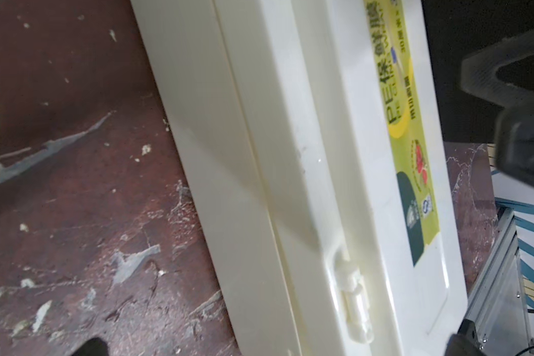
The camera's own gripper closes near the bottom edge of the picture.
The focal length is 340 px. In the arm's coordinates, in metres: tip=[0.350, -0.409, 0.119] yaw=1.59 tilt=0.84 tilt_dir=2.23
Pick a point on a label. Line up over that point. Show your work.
Label: at (392, 27)
Going straight down, the gripper lands at: (142, 266)
Error right in the picture ≈ 0.059 m
Error up in the picture ≈ 0.098 m
Picture right, in the arm's axes = (cos(yaw), sin(yaw)) = (cos(1.59), sin(1.59)) = (-0.019, 1.000)
Picture up, in the arm's axes = (-sin(yaw), cos(yaw)) = (-1.000, -0.019)
Move = error right × picture right + error up × picture up = 0.059 × (-0.019, 1.000) + 0.098 × (-1.000, -0.019) = (-0.099, 0.057) m
Goal = tip + move = (0.350, -0.409) + (-0.099, 0.057) = (0.251, -0.352) m
Length of the move = √((-0.099)² + 0.057²) = 0.114 m
Lined up before the move (within 0.02 m)? 0.114 ≥ 0.02, so no
